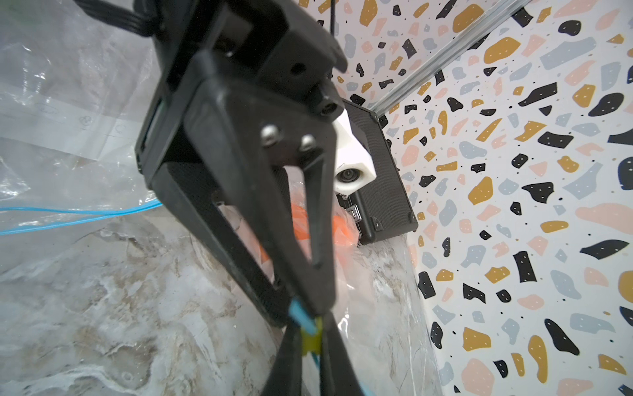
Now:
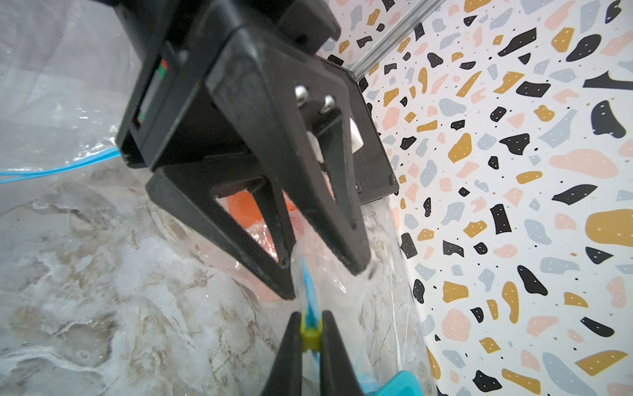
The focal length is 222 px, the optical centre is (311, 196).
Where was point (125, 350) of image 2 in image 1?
[161, 375]
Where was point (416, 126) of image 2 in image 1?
[436, 166]
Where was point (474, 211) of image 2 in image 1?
[496, 256]
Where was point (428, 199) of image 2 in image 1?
[447, 239]
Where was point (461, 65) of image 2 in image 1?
[481, 111]
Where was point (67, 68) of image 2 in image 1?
[137, 113]
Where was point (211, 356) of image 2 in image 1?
[234, 389]
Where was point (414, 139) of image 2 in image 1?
[434, 177]
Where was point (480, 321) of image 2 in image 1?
[504, 376]
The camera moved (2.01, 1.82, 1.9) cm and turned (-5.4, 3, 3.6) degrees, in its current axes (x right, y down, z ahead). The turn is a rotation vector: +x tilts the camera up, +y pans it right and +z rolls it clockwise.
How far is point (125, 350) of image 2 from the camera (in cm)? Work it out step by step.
In image 1: (161, 375)
Lens distortion: small, but non-square pixels can throw off triangulation
Depth ≈ 18.3 cm
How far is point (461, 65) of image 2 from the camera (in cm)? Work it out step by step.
In image 1: (481, 111)
Lens distortion: small, but non-square pixels can throw off triangulation
Depth ≈ 51.6 cm
